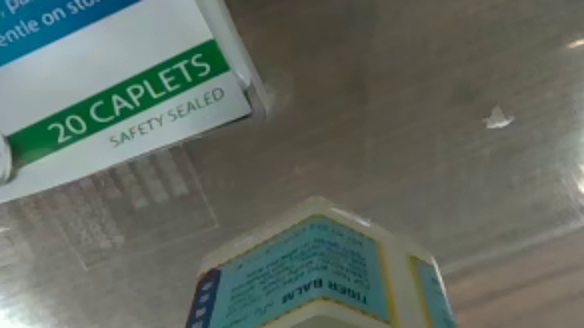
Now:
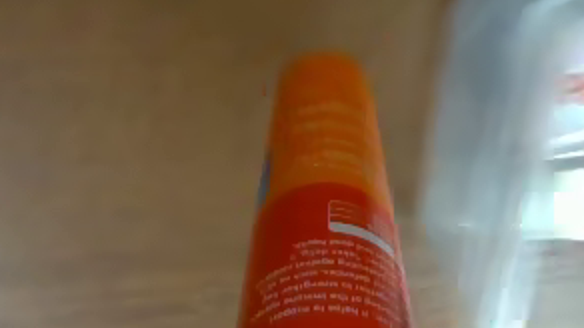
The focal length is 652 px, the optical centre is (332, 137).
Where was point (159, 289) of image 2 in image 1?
out of view
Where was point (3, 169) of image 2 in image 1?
out of view
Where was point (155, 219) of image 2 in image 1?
out of view
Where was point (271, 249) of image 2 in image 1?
on the gripper
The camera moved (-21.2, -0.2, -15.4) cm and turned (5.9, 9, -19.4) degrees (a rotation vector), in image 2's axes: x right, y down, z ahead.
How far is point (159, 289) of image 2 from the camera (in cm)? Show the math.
Same point in image 1: out of view, so can't triangulate
Estimated depth ≈ 26.7 cm
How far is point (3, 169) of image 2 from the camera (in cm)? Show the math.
Same point in image 1: out of view, so can't triangulate
Estimated depth ≈ 23.8 cm
